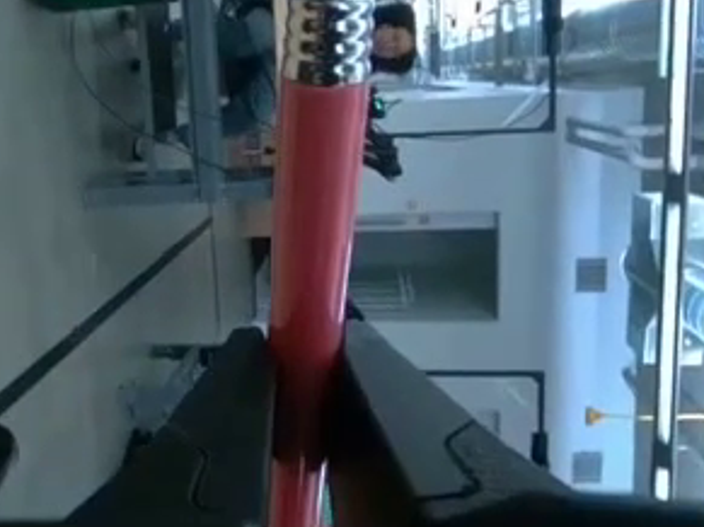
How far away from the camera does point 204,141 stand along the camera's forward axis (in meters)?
2.400

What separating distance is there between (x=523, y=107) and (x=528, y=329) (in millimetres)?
1098

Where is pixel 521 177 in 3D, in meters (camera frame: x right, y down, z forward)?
(0.805, -0.426, 4.048)

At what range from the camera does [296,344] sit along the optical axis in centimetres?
9.2

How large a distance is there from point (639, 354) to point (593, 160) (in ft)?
3.228

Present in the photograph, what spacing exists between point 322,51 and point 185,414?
39mm

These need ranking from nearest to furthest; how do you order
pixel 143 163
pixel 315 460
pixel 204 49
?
pixel 315 460
pixel 204 49
pixel 143 163

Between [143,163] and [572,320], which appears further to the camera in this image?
[572,320]

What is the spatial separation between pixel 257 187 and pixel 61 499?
119.0 cm

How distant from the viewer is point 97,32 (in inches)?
106.05

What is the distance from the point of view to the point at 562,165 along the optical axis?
406.6 cm

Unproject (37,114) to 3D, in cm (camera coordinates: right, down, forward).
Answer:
(-96.3, -45.7, 227.1)

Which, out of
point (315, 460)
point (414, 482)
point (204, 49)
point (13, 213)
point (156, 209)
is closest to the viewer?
point (414, 482)

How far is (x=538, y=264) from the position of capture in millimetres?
4111

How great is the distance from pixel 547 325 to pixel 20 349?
275.8 cm

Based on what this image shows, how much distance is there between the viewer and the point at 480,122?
12.774ft

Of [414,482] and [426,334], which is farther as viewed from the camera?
[426,334]

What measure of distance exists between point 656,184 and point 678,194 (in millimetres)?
115

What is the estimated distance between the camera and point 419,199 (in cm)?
398.6

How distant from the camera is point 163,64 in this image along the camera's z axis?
2.482 metres

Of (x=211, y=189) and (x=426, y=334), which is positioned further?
(x=426, y=334)

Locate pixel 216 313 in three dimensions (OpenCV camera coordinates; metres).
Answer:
(-0.756, 0.275, 4.308)

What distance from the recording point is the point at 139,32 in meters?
2.592
